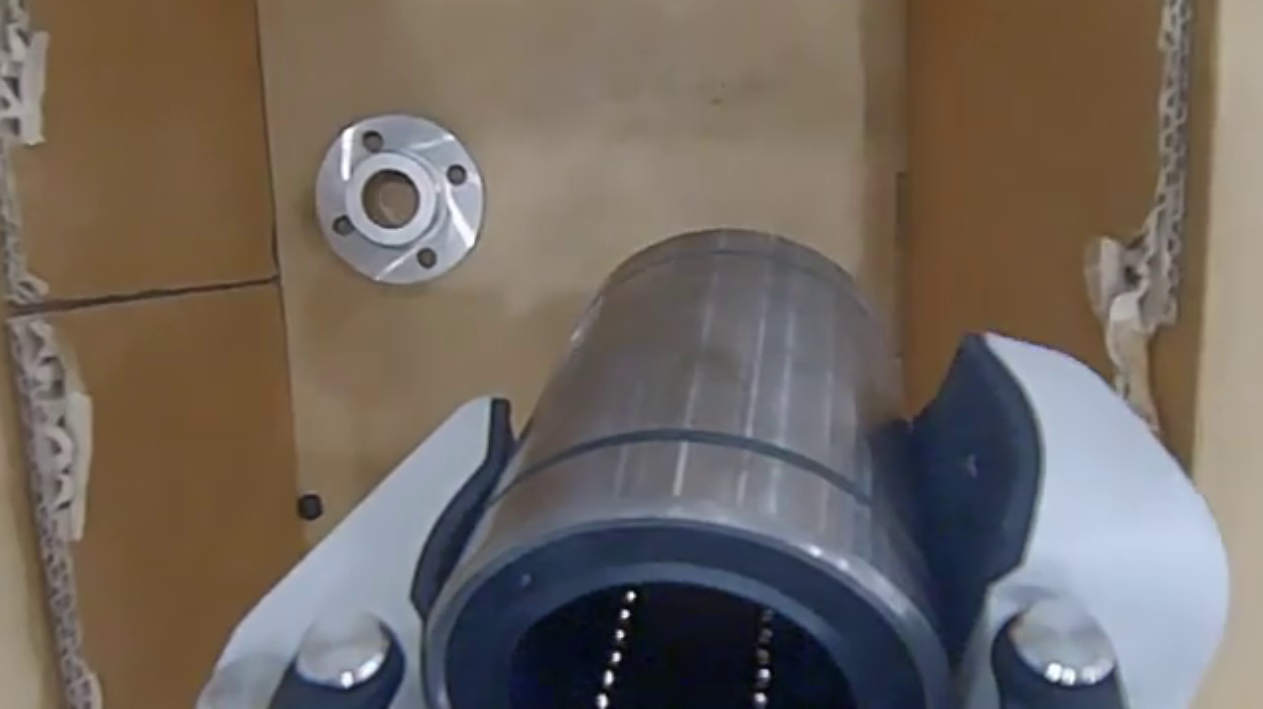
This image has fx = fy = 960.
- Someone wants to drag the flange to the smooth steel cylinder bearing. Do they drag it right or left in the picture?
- Right.
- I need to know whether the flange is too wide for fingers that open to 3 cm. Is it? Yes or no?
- Yes.
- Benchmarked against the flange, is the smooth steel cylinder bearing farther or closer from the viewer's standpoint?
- Closer.
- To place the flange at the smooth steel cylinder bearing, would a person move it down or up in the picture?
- Down.
